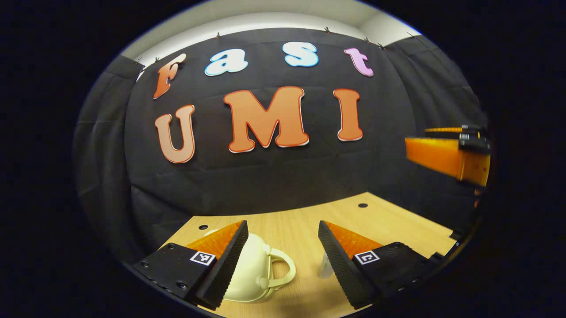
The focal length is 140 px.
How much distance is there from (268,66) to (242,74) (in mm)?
113

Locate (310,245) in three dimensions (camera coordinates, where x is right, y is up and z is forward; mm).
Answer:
(82, -291, 342)

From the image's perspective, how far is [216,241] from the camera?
0.088 meters

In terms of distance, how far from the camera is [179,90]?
0.445 meters

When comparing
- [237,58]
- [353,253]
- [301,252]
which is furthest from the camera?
[237,58]

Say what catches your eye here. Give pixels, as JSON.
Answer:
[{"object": "small cream suitcase", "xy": [252, 274]}, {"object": "clear bottle", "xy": [326, 267]}, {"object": "wooden table", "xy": [397, 221]}]

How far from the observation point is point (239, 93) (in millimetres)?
469

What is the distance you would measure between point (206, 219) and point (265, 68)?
81.8cm

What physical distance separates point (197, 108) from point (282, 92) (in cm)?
36.0

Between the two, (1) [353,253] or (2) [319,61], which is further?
(2) [319,61]

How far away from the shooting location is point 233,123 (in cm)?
48.9

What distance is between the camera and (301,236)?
393 millimetres

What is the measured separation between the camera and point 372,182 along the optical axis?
590 mm

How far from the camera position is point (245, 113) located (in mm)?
488

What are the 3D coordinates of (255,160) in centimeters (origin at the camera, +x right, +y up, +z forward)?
(-10.5, -0.2, 53.6)

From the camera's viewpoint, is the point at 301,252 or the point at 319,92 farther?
the point at 319,92

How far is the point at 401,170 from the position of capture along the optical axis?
1.841ft

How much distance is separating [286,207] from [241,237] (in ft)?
1.668
